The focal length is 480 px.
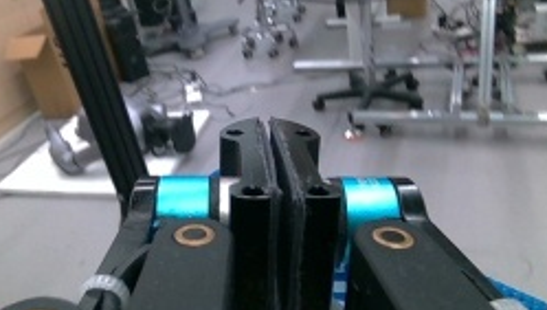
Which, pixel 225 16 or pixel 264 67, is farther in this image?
pixel 225 16

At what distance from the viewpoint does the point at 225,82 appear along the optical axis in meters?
2.819

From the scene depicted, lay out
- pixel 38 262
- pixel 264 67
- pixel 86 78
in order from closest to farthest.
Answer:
1. pixel 86 78
2. pixel 38 262
3. pixel 264 67

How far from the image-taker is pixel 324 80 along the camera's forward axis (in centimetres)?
259.6

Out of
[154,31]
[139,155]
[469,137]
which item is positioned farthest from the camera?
[154,31]

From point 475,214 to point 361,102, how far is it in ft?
2.567

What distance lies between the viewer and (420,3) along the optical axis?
3.129 metres

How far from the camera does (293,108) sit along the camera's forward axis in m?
2.375

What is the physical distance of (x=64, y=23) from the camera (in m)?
1.065

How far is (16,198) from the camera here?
81.65 inches

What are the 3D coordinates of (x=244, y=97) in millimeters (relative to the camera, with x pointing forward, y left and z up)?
(2594, 163, 312)

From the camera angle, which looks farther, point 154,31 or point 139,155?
point 154,31

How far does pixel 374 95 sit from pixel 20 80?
2.091m

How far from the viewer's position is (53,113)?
2711 mm

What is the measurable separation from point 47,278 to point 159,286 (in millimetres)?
1773

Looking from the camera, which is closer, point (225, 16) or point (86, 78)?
point (86, 78)

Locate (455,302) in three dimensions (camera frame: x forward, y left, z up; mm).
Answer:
(61, -22, -18)

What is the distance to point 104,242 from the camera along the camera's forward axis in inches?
67.45

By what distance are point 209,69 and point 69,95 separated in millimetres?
902

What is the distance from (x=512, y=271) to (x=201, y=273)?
1458 millimetres

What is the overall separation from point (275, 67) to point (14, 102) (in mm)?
1606

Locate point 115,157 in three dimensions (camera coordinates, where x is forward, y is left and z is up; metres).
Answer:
(1.265, 0.434, -0.006)

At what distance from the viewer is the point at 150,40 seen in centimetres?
352.2
